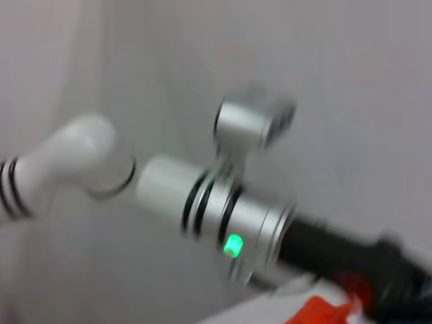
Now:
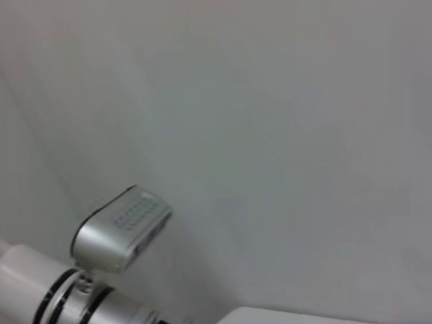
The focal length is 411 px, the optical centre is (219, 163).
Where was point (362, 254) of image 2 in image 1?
out of view
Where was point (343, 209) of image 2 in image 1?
out of view
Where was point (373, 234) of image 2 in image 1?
out of view
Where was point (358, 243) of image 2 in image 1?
out of view
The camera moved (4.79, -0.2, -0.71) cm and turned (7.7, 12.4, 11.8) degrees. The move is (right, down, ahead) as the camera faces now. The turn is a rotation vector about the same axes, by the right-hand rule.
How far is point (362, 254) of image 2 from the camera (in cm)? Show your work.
In image 1: out of view, so can't triangulate
Depth by eye: about 52.0 cm
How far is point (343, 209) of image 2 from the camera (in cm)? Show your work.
In image 1: out of view, so can't triangulate
Depth by eye: about 50.0 cm
